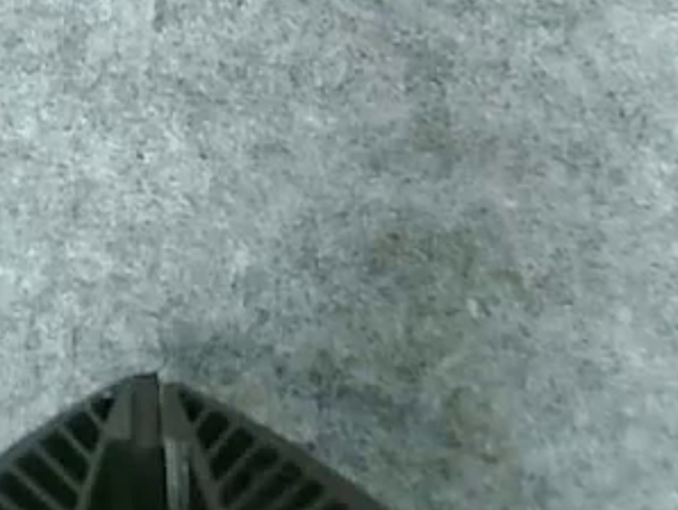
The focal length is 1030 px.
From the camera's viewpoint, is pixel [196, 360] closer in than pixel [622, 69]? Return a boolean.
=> true
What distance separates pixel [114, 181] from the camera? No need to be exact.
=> 0.16 metres
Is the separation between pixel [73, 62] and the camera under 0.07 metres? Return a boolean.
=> false
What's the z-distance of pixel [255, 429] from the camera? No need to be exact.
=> 0.12 metres
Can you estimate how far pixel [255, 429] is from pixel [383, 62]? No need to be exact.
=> 0.08 metres
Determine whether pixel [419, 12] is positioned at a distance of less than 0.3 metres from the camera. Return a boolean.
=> true
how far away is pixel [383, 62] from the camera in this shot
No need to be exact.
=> 0.18 metres
